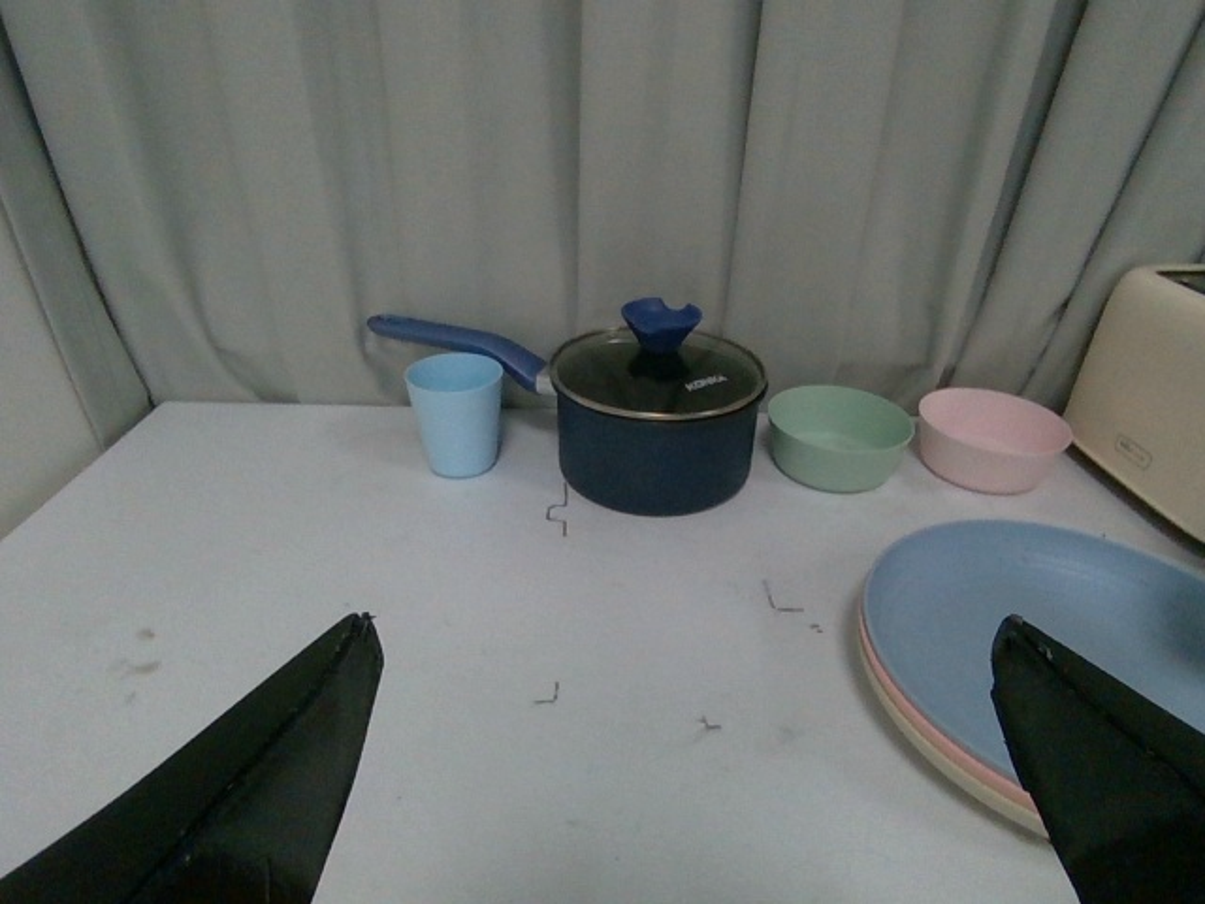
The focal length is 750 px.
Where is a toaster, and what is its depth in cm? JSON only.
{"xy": [1136, 405], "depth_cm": 59.1}
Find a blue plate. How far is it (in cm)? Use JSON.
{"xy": [944, 588], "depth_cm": 47.9}
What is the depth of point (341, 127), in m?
0.560
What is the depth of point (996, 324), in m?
0.649
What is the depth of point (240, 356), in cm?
67.9
